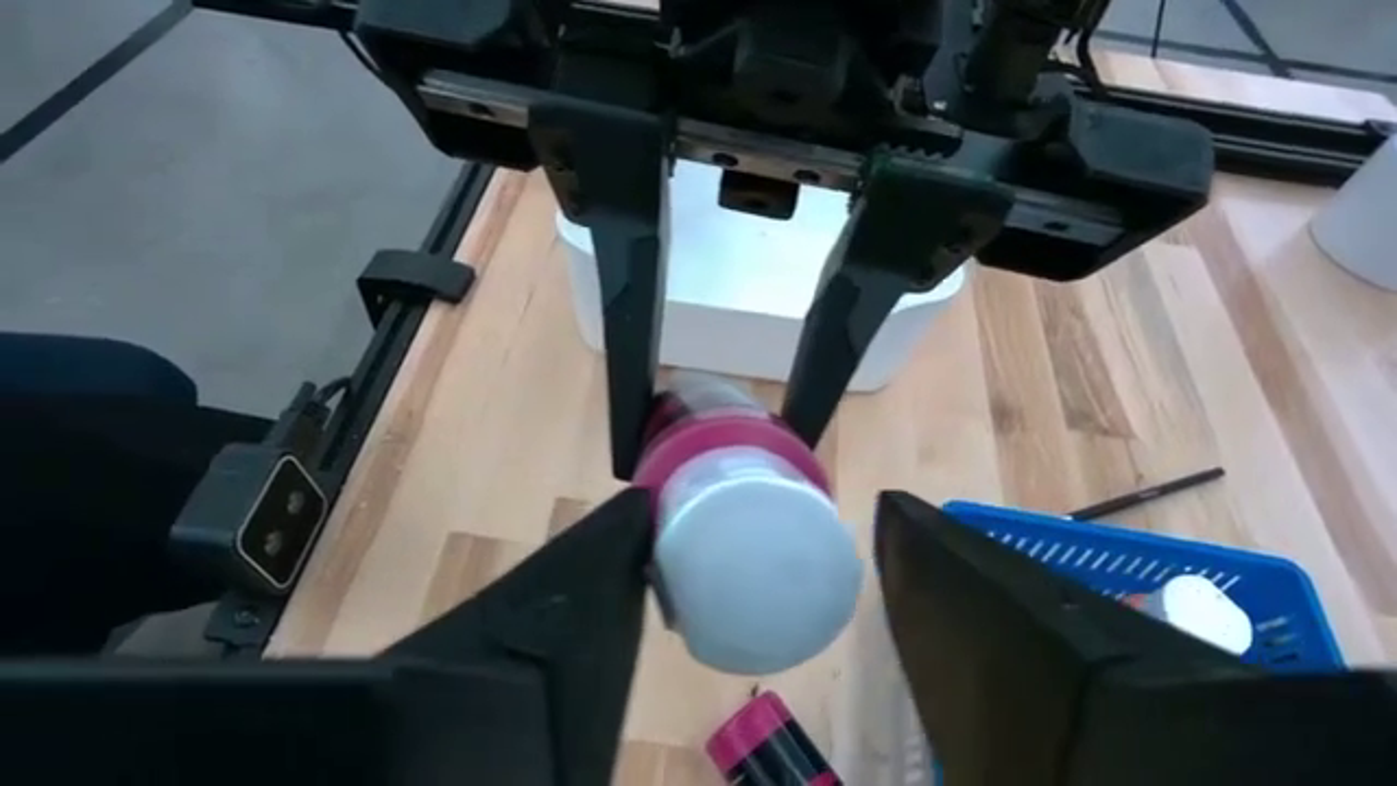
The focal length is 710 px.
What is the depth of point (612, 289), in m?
0.153
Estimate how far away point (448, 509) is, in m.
0.328
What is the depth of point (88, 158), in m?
1.724
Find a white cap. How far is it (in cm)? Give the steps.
Location: (758, 566)
Edge pixels: (727, 477), (792, 664)
Span in pixels = √((792 − 727)² + (664 − 477)²) = 198 px
Actual span ≈ 2.6 cm
Depth = focal length × actual span ÷ span in pixels = 710 × 2.6 ÷ 198 = 9.3 cm
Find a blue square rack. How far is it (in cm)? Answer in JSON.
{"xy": [1123, 560], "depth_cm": 29.8}
